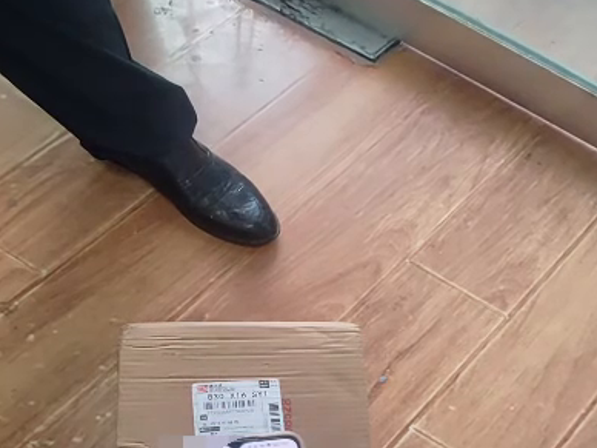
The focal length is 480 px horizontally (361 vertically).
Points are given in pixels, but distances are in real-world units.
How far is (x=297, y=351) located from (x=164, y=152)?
302mm

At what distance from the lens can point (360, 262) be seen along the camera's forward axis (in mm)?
588

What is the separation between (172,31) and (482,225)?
1.740 feet

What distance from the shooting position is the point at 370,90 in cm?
73.1

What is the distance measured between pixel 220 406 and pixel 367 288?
267 millimetres

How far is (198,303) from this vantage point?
1.718 feet

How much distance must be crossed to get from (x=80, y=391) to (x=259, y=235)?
29.7 centimetres

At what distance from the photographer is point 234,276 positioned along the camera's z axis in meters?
0.552

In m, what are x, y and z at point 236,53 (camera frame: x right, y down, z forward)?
(-0.087, -0.284, 0.733)

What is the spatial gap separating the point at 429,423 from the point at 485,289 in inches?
8.77

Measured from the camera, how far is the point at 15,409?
1.407ft

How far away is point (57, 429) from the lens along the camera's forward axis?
42.2 centimetres

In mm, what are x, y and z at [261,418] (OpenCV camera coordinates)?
(-30, 214, 368)

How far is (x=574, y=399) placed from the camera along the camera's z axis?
0.540m

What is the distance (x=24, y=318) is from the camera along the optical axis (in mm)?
482

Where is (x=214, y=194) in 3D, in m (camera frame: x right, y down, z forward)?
(-0.094, -0.040, 0.552)

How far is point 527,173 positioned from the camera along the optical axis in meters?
0.705
